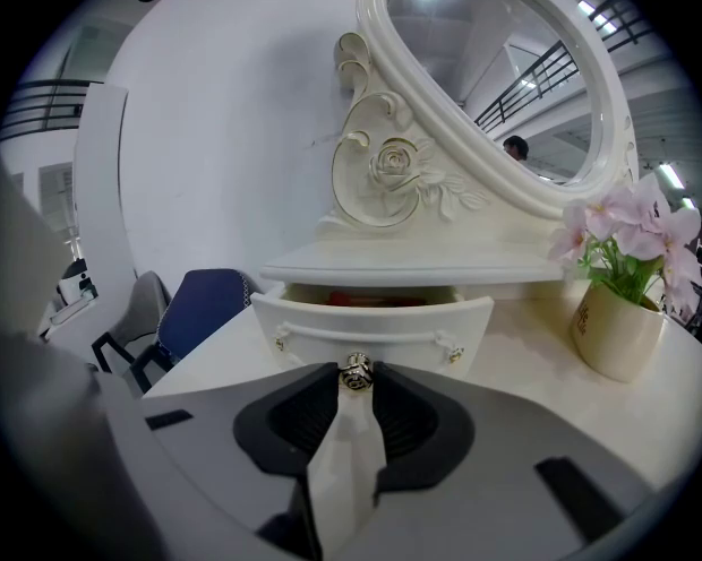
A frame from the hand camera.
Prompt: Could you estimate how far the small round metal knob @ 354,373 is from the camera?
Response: Approx. 0.102 metres

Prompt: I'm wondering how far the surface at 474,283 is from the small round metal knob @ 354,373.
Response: Approx. 0.101 metres

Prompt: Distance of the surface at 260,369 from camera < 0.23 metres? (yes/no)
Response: Yes

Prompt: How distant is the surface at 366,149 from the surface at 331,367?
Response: Approx. 0.246 metres

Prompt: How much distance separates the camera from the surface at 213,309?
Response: Approx. 0.334 metres

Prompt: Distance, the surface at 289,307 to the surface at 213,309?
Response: Approx. 0.355 metres

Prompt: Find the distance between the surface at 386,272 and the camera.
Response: Approx. 0.110 metres

